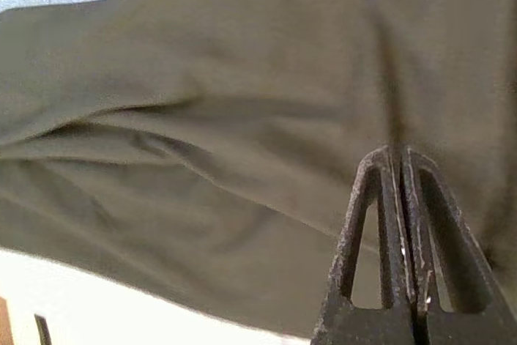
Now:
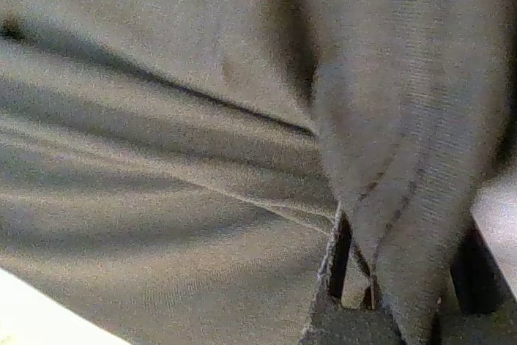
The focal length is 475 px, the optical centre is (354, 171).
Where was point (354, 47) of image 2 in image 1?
[478, 102]
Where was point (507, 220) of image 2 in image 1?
out of view
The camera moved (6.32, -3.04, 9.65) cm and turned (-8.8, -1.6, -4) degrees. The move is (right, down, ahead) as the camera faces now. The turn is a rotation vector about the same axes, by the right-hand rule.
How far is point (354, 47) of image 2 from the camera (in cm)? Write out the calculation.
Match in image 1: (478, 102)
Lens distortion: small
Without the rotation = (478, 102) rotated by (8.8, 1.6, 4) degrees = (504, 34)
Shift in x = 504 - 354 = 150 px
Pixels from centre = 504 - 354 = 150 px
Depth = (focal length * move right - pixels from centre * move ahead) / shift = (475 * 6.32 - 150 * 9.65) / 150 = (3002 - 1447.5) / 150 = 1554.5 / 150 = 10.4 cm
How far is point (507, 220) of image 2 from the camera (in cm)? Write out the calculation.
Match in image 1: out of view, so can't triangulate
Depth by eye ≈ 11.8 cm
